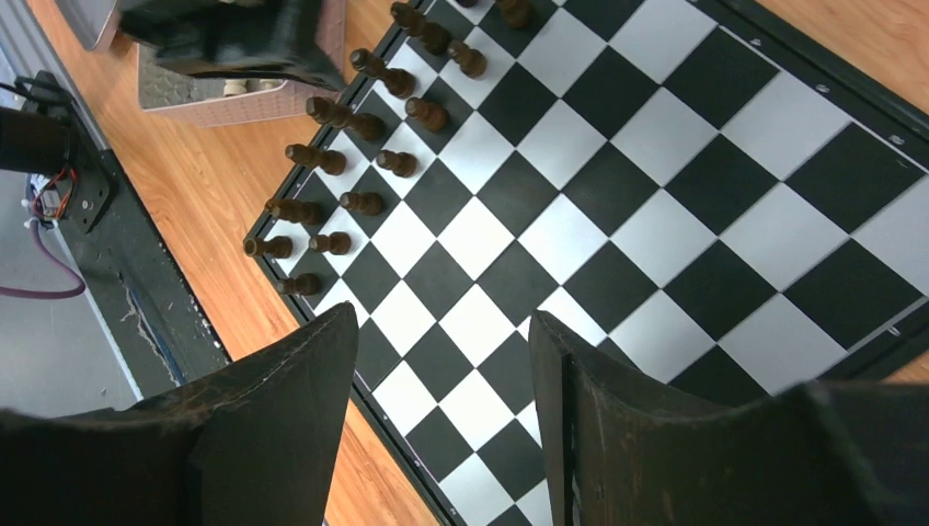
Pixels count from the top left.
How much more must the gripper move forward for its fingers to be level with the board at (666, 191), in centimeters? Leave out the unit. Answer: 9.3
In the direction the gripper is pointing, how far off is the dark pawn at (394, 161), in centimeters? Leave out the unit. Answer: 14.3
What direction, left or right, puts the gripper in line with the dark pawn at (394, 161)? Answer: left
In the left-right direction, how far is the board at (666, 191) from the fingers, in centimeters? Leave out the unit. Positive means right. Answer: +10.8
